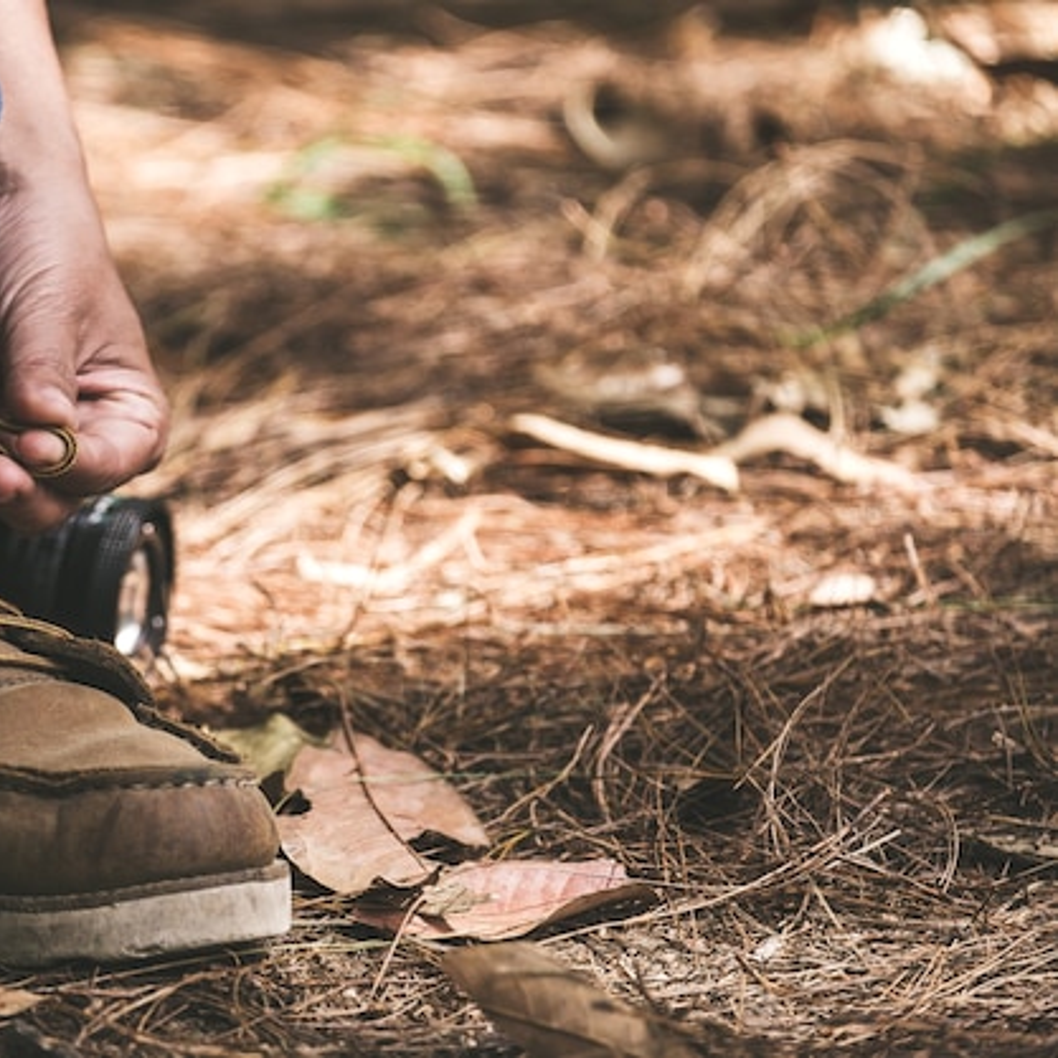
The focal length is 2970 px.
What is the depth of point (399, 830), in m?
1.187
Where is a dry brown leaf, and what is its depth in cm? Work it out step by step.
Position in the image: (508, 899)
Opposite edges: (359, 919), (648, 886)
Size in pixels = √((648 - 359)² + (919 - 886)²) = 291 px
Real size ≈ 11.0 cm
Depth = focal length × real size / size in pixels = 2970 × 11.0 / 291 = 112.3 cm
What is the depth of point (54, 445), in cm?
115.7
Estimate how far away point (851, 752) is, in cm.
125.7
